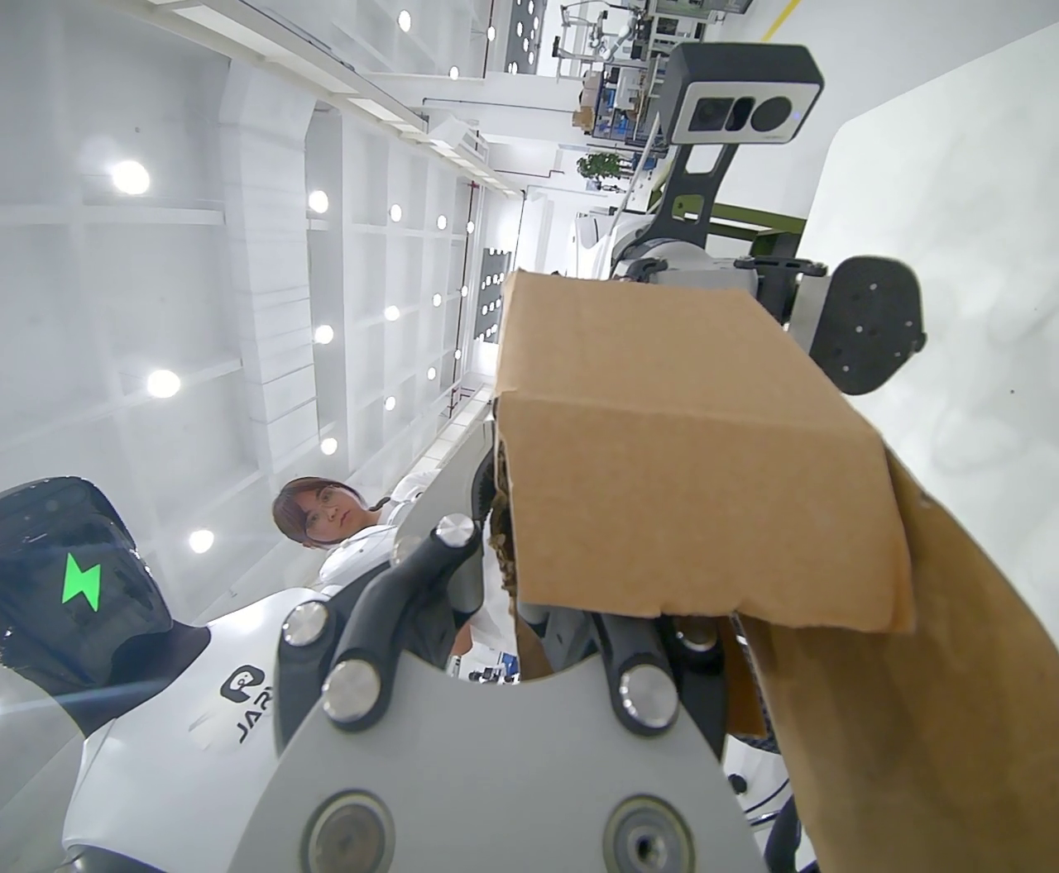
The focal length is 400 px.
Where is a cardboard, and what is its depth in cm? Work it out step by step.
Position in the image: (689, 468)
Edges: (498, 438), (886, 464)
Size in the image = sqrt((886 - 498)^2 + (464 - 438)^2) = 389 px
Real size: about 6.9 cm
Depth = focal length * real size / size in the image = 400 * 6.9 / 389 = 7.1 cm
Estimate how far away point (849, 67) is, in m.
1.314
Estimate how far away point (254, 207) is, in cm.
369.2
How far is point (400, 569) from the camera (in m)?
0.077
